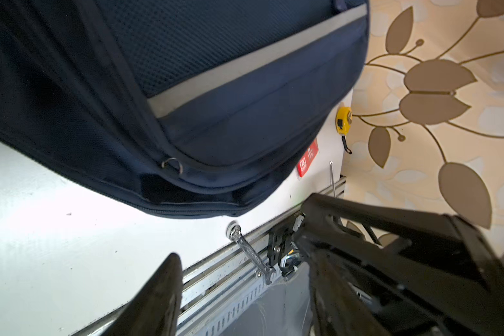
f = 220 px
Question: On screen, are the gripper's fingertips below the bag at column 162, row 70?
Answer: Yes.

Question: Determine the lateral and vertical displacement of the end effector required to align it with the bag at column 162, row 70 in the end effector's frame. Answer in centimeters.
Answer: 3.8cm left and 7.1cm up.

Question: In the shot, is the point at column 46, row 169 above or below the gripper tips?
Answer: Above.

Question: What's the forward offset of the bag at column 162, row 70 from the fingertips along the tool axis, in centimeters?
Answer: Approx. 4.1cm.

